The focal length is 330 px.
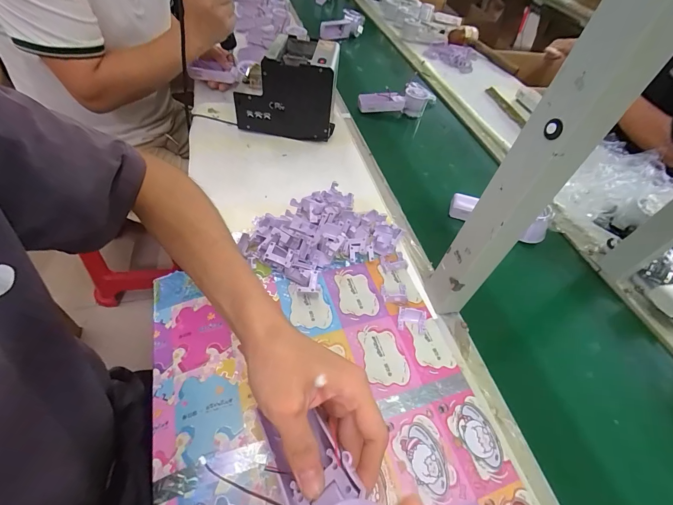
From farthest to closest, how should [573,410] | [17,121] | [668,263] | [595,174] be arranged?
[595,174] > [668,263] > [573,410] > [17,121]

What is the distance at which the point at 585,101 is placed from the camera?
0.227 meters

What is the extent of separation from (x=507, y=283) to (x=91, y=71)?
33.13 inches

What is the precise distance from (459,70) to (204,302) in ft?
3.478

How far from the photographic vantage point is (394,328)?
0.412 m

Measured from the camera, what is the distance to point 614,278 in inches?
21.15

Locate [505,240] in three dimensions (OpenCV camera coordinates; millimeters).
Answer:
(168, -12, 325)

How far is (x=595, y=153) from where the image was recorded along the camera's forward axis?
0.663 meters

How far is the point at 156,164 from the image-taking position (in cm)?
32.9

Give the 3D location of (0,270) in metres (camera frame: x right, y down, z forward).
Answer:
(-0.234, 0.012, 0.227)

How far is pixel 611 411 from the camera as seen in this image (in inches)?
15.95

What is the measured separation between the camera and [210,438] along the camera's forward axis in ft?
1.055

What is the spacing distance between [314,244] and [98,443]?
321 mm

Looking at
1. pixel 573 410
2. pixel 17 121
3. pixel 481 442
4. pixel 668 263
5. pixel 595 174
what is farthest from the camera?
pixel 595 174

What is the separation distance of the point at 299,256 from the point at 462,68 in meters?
0.940

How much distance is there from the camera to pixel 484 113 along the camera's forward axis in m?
0.980

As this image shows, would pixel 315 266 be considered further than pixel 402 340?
Yes

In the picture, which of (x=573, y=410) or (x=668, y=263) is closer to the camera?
(x=573, y=410)

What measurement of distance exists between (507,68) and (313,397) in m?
1.241

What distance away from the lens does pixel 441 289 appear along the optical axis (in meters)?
0.420

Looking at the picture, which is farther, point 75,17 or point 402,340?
point 75,17

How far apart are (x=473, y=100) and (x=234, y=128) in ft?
2.387

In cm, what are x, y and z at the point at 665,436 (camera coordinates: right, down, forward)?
(39.6, 22.2, 39.3)
